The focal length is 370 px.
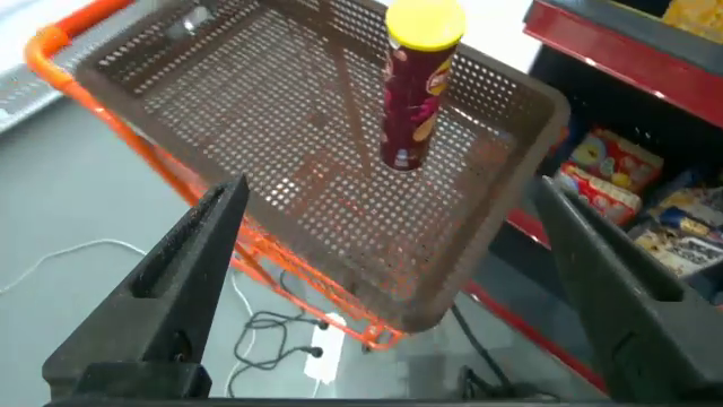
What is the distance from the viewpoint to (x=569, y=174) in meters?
0.77

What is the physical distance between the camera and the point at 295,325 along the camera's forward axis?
1.17m

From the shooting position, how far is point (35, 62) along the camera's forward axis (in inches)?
16.74

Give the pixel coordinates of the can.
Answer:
[414, 88]

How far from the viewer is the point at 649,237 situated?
640 millimetres

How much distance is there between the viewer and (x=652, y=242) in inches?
25.36
